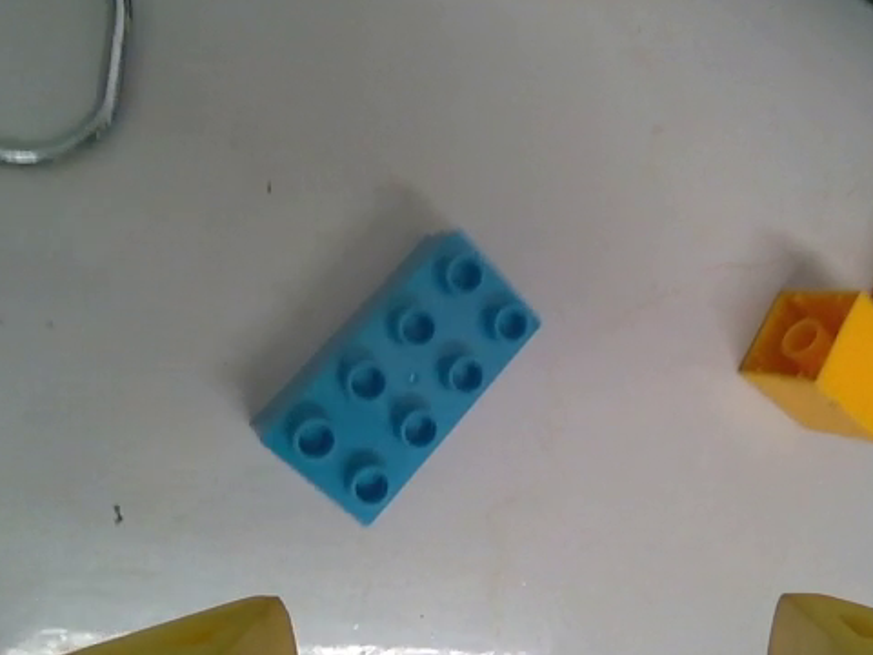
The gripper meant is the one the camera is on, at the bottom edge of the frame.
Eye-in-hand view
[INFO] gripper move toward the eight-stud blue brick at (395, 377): Left 1.2 inches, up 0.0 inches, forward 2.9 inches
